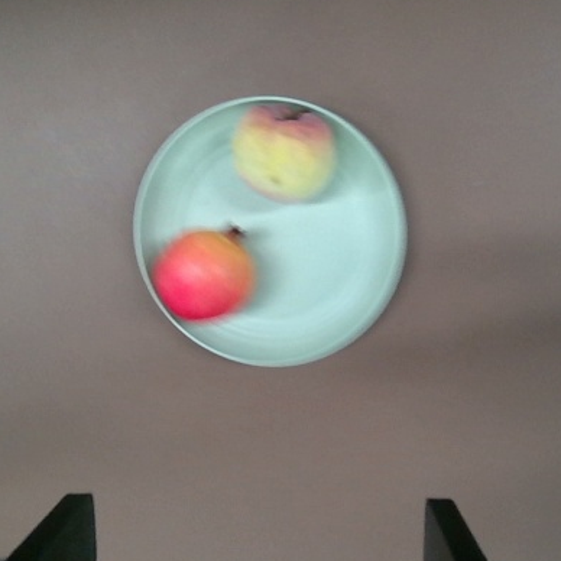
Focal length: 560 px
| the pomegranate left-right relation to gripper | left |
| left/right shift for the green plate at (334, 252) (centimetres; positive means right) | +4.3 |
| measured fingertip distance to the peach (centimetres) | 30.2 |
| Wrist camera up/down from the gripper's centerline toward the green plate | up |
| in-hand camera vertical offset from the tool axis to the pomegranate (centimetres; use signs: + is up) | +5.1 |
